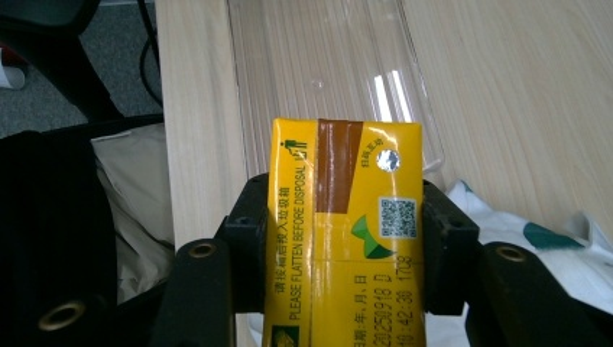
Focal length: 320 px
* **camera depth of the spot at pixel (409, 321):** 8 cm.
* **camera depth of the spot at pixel (139, 42):** 102 cm.
* **camera depth of the spot at pixel (227, 28):** 36 cm.
* **camera depth of the spot at pixel (99, 73):** 99 cm.
* **camera depth of the spot at pixel (570, 60):** 36 cm.
* **camera depth of the spot at pixel (265, 133):** 33 cm.
* **measured distance the spot at pixel (265, 133) to the spot at pixel (499, 226):** 23 cm.
* **lens-to-spot at pixel (499, 226) distance:** 26 cm.
